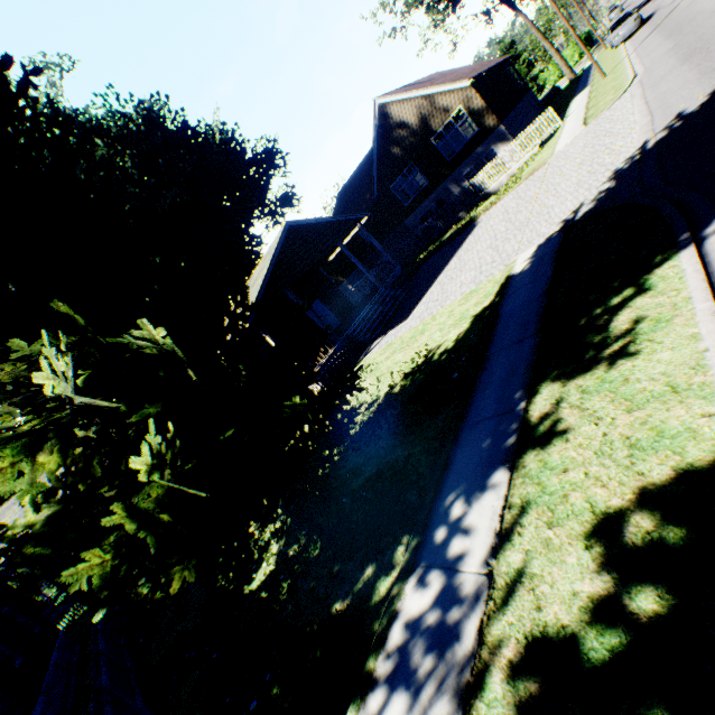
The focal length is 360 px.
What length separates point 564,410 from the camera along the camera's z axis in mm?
4316

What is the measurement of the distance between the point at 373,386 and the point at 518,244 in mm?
6098

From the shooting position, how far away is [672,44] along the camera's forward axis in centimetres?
1476

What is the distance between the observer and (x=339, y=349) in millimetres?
16781

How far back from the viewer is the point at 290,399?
6450 millimetres

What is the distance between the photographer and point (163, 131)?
29932mm

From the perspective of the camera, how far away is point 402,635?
12.2 feet

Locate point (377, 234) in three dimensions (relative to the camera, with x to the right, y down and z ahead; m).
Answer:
(2.17, -13.57, 39.59)

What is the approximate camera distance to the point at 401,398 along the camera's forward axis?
8.78 meters

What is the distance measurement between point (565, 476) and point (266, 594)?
19.6ft

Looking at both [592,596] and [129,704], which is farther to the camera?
[129,704]

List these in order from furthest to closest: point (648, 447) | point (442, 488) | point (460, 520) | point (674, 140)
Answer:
point (674, 140) > point (442, 488) > point (460, 520) > point (648, 447)

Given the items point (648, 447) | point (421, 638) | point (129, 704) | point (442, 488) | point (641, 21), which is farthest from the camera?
point (641, 21)

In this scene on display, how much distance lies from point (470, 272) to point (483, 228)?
5.29 meters

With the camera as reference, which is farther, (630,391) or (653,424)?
(630,391)

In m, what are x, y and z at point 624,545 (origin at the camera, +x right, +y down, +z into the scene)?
(2.09, 1.47, 2.80)

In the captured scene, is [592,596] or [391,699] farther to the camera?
[391,699]

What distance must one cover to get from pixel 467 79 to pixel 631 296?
25.9 metres

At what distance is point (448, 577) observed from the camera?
3829mm

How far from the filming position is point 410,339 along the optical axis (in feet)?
40.0

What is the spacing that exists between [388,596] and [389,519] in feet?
4.06

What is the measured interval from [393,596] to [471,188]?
97.1ft

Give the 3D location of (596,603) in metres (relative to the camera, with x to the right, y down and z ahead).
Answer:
(1.78, 1.83, 2.66)
